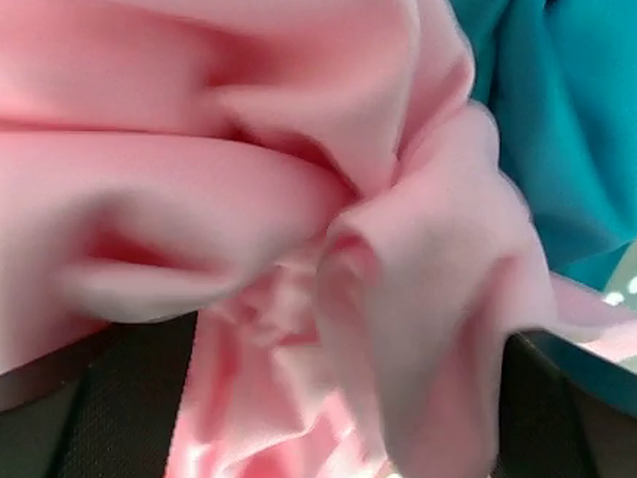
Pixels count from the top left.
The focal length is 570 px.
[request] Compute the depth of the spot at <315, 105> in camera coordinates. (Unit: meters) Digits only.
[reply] 0.099
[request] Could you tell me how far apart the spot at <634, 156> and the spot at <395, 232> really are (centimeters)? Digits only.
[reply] 8.9
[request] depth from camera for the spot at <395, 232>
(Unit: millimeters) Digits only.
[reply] 96
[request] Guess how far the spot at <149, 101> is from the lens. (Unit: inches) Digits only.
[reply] 3.9
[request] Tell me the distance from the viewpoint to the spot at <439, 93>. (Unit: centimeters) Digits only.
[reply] 11.3
